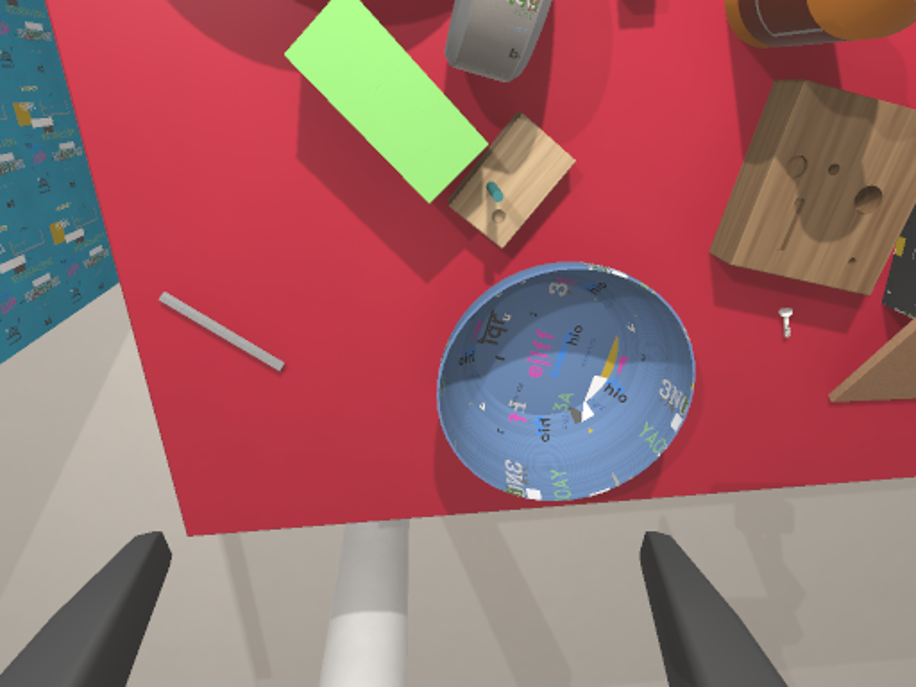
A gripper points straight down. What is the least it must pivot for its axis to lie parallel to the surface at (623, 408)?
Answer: 32 deg
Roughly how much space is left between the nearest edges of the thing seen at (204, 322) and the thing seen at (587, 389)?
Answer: 10.2cm
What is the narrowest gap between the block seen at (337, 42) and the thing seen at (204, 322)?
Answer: 13.6cm
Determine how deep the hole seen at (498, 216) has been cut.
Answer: 0.4cm
